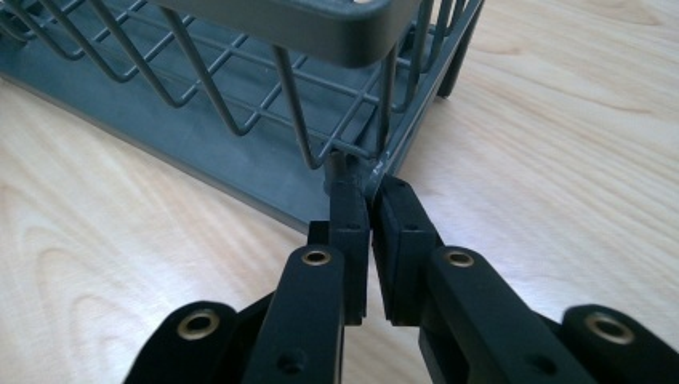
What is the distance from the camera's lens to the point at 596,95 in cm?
16.5

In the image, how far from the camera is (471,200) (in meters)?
0.144

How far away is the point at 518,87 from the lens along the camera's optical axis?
170 millimetres

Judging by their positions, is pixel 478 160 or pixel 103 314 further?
pixel 478 160

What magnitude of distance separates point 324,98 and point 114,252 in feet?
0.352

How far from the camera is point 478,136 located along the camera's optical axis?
15.9 cm

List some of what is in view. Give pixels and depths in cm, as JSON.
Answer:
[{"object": "basket", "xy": [239, 96], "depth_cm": 15.5}]

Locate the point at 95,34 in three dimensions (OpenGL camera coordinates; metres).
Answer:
(-0.129, 0.084, -0.183)

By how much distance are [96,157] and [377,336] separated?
0.496 feet

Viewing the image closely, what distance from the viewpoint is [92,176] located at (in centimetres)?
15.9

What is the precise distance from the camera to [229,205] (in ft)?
0.484

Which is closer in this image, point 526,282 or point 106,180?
point 526,282

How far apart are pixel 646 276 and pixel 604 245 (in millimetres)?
16

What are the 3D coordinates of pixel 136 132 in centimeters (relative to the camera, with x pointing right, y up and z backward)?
(-9.1, 2.7, -15.5)

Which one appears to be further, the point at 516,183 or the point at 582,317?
the point at 516,183

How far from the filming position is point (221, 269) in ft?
0.446

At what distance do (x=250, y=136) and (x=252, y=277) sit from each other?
57mm

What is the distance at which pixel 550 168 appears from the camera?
0.488 ft
